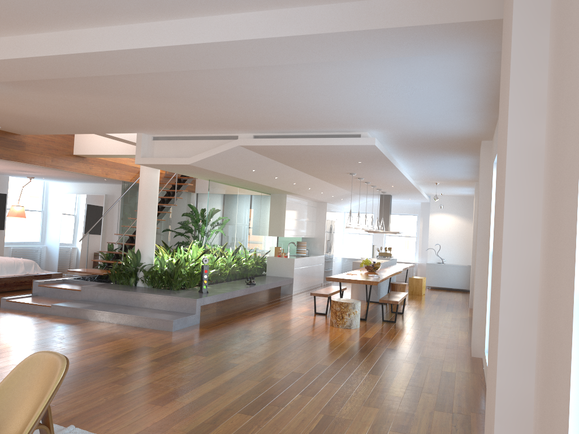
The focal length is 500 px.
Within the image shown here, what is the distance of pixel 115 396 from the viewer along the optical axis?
4.13 m

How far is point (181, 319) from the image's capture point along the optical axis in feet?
22.7

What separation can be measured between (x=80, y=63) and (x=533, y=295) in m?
3.50

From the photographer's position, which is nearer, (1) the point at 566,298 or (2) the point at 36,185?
(1) the point at 566,298

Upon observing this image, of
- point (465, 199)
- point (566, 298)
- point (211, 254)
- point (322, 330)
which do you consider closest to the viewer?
point (566, 298)

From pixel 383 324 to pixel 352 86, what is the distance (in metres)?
4.94

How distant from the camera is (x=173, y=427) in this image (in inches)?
140

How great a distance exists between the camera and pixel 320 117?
551cm

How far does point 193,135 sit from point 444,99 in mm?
3676

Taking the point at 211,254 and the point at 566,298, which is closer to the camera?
the point at 566,298

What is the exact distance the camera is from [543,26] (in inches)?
71.6

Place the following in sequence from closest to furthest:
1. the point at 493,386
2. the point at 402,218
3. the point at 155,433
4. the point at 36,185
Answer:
1. the point at 493,386
2. the point at 155,433
3. the point at 36,185
4. the point at 402,218

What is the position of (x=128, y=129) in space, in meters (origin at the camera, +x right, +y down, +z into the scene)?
(-2.21, -1.20, 6.87)

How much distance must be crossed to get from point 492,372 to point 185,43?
2.64 m

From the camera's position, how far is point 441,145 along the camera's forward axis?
678 cm

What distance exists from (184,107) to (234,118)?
649 mm

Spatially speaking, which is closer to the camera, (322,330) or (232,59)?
(232,59)

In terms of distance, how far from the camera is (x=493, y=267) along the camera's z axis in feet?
7.75

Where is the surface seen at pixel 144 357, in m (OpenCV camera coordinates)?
(-1.55, 1.50, 5.34)

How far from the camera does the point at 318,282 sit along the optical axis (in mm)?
13279

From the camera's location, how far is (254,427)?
12.0 ft

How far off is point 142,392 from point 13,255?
382 inches

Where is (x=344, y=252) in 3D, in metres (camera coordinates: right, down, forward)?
(1.79, 1.15, 16.30)
